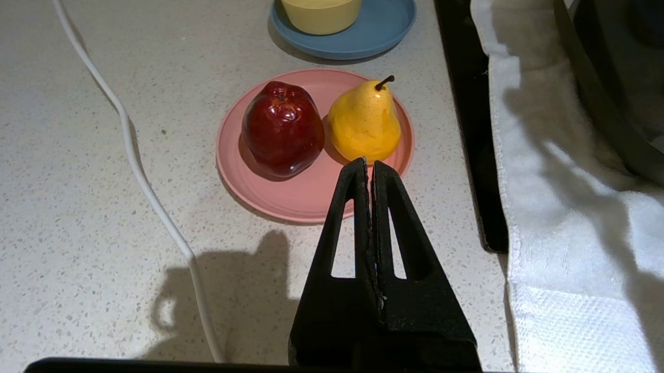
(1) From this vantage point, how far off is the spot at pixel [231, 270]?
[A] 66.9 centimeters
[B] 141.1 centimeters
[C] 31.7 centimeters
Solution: [C] 31.7 centimeters
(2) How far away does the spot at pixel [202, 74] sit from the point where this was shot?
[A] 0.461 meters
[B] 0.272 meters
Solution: [A] 0.461 meters
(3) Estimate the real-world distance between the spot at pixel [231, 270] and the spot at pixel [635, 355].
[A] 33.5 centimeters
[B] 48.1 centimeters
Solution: [A] 33.5 centimeters
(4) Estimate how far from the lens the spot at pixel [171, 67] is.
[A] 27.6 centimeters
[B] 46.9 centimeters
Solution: [B] 46.9 centimeters
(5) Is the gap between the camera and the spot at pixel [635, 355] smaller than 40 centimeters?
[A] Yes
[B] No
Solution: [A] Yes
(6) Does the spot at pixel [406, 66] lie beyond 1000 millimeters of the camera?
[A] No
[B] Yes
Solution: [A] No
